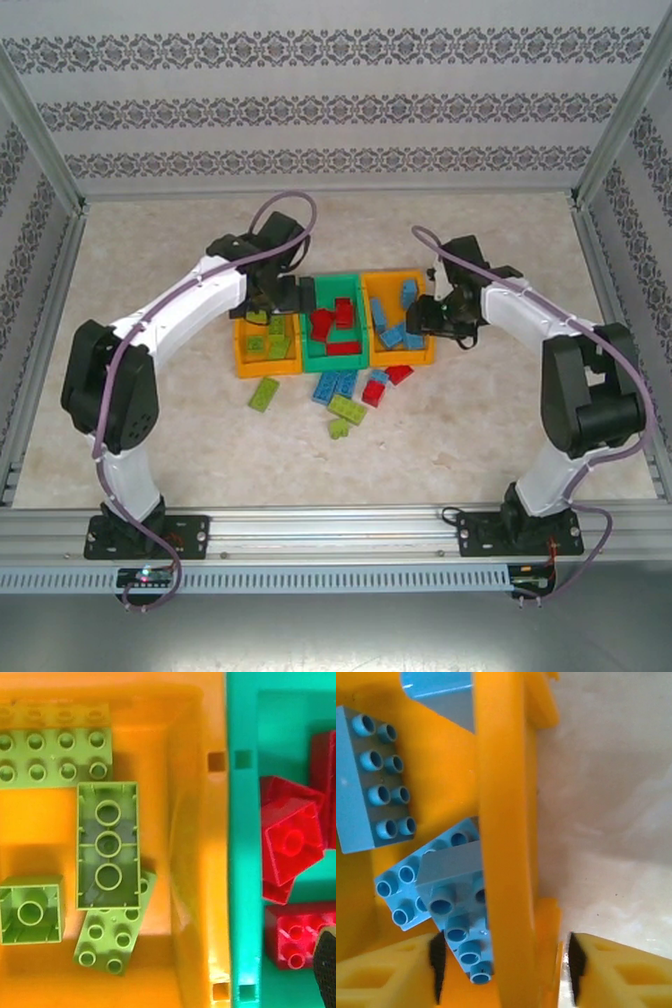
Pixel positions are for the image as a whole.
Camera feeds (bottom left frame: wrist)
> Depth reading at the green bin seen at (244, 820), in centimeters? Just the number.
13.1
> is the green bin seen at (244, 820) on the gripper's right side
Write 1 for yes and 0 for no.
1
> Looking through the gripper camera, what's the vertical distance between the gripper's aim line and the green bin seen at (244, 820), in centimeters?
up: 1.2
